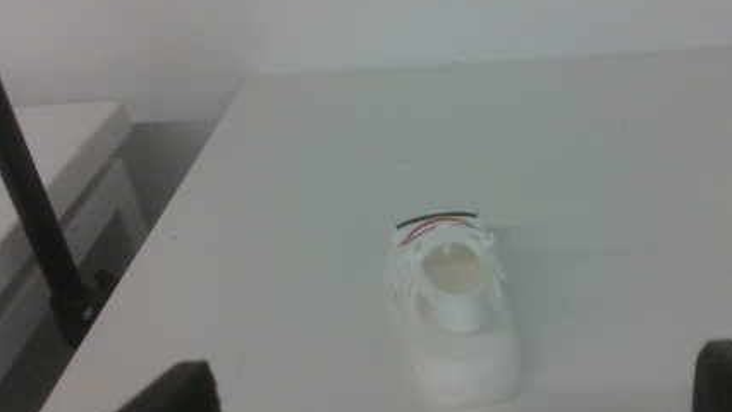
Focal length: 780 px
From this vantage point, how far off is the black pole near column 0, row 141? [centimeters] Approximately 43cm.
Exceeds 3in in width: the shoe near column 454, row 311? No.
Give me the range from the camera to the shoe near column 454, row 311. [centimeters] Roughly 32cm from the viewpoint.
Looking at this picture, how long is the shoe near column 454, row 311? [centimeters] Approximately 9cm.
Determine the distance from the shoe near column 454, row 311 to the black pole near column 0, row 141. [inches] Around 11in.
